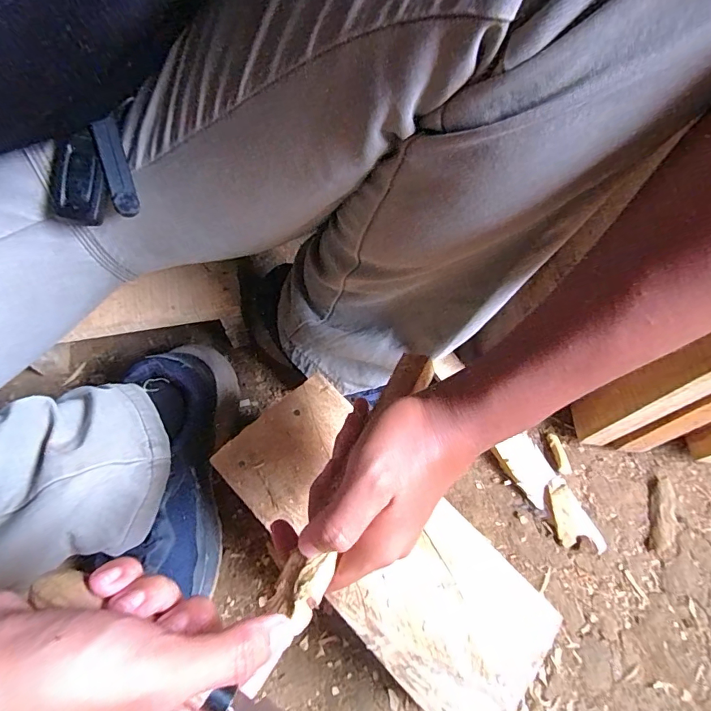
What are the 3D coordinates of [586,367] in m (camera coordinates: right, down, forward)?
(0.102, 0.006, 0.198)

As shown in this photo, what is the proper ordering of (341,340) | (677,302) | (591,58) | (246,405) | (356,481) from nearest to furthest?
(591,58)
(677,302)
(356,481)
(341,340)
(246,405)

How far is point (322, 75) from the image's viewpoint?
0.609 feet

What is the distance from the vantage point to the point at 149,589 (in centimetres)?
20.4

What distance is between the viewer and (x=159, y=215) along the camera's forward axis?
1.015 ft

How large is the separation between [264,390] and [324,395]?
165mm

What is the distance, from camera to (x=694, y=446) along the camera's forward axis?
50.5cm

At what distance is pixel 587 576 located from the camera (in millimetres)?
459

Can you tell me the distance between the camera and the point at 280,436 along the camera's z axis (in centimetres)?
37.2

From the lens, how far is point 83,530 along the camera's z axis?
34.6 cm

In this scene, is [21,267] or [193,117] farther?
[21,267]

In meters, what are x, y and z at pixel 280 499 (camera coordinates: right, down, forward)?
(-0.059, 0.113, 0.349)

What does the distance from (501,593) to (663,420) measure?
0.259 metres

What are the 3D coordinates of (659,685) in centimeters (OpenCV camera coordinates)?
(28.2, 30.6, 41.5)

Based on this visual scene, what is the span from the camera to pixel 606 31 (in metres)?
0.142

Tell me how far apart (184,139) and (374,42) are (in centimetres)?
14.6

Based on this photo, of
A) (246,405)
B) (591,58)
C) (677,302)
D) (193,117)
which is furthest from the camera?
(246,405)

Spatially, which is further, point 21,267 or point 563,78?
point 21,267

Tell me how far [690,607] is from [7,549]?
0.593m

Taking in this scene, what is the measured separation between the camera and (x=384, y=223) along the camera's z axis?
253 millimetres

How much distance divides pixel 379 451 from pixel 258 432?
17.7cm

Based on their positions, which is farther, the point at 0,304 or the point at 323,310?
the point at 323,310

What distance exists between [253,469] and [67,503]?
126mm
